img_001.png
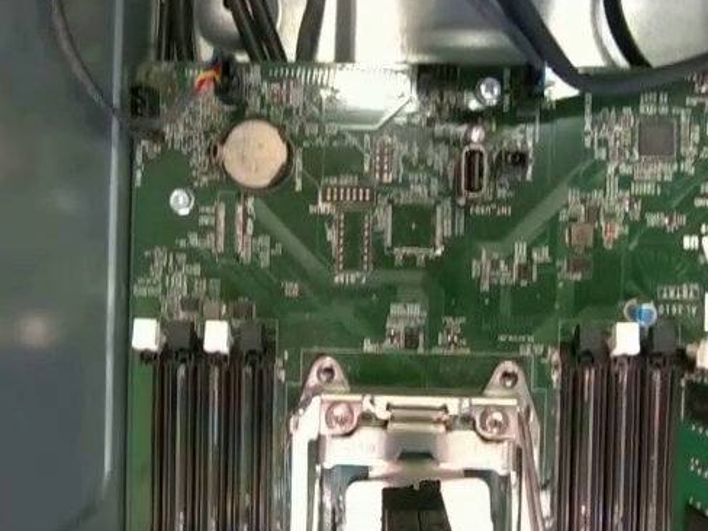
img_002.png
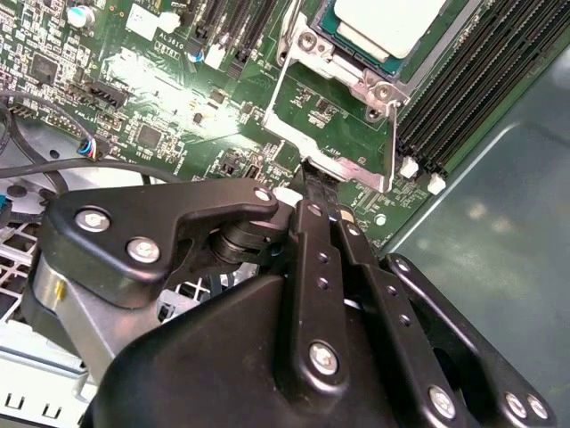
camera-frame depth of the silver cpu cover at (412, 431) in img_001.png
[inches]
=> Around 6.7 in.
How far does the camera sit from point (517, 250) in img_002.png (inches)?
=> Around 6.1 in.
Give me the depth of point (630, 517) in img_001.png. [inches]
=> Around 6.6 in.
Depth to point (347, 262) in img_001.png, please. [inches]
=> Around 7.0 in.
